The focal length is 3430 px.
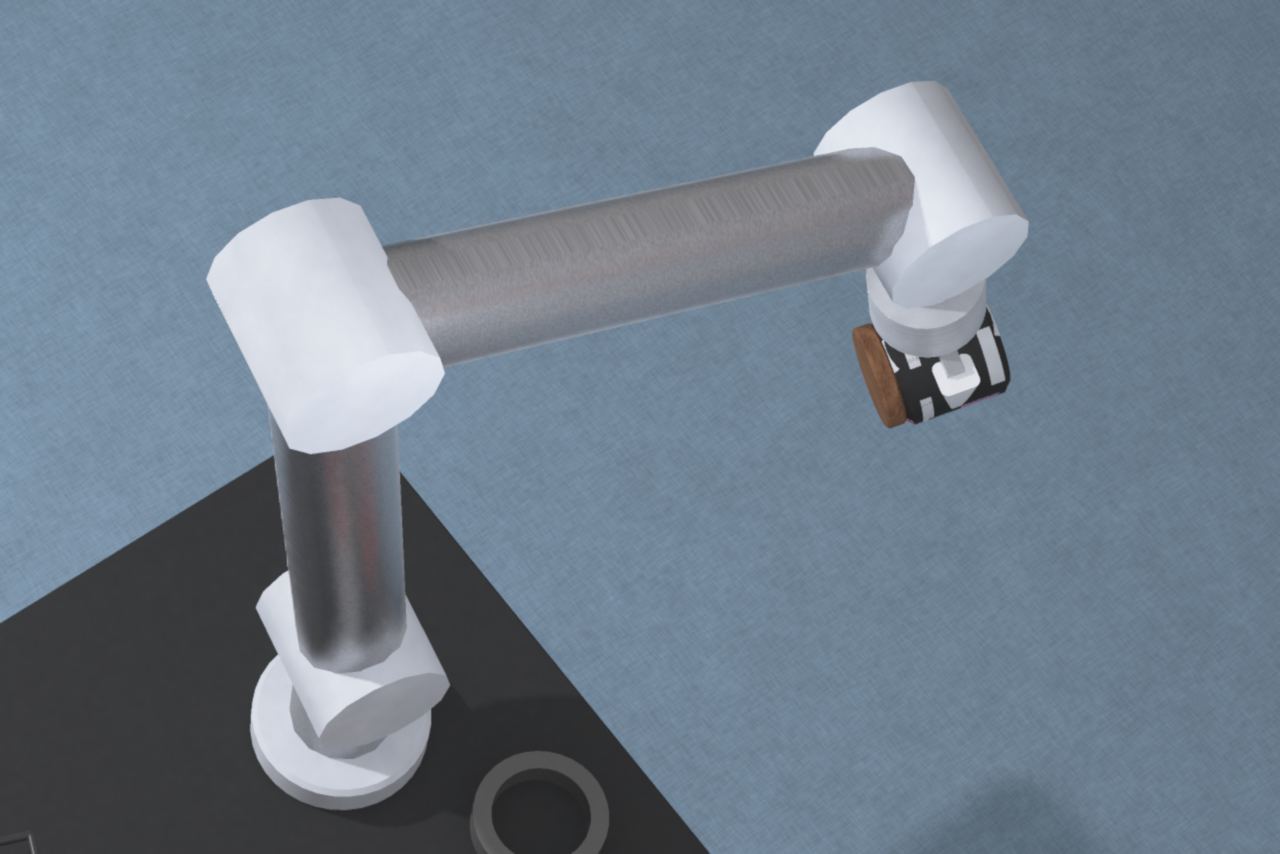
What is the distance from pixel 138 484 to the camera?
3.397 m

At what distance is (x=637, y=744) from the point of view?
3.340 meters

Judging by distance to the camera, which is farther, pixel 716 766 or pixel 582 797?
pixel 716 766

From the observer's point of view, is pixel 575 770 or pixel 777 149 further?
pixel 777 149

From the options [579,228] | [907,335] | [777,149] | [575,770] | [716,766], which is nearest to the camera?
[579,228]

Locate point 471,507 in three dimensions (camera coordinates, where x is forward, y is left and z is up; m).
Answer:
(3.436, 0.169, -0.081)

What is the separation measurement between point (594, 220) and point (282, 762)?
2.113ft

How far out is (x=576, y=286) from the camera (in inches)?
82.02

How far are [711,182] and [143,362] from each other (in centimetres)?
140.3

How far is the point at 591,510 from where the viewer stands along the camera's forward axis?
11.330 feet

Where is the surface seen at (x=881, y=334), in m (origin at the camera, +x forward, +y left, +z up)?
(2.435, -0.172, 0.066)

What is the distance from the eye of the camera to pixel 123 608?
264.7 cm

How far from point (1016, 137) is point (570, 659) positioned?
814mm

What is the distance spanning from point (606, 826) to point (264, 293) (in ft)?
2.423

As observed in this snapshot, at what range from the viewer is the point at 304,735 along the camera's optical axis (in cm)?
256.7

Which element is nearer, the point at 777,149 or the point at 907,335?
the point at 907,335

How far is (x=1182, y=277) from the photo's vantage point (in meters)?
3.685

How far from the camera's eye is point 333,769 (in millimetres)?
2572

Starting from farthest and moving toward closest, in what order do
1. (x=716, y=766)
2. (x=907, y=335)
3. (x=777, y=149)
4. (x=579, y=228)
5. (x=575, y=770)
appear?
1. (x=777, y=149)
2. (x=716, y=766)
3. (x=575, y=770)
4. (x=907, y=335)
5. (x=579, y=228)

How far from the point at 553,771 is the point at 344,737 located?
203 mm

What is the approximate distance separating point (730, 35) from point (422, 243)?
1745mm

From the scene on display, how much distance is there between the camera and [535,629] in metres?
3.383

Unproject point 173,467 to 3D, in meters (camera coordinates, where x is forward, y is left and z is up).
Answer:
(3.411, 0.464, -0.040)
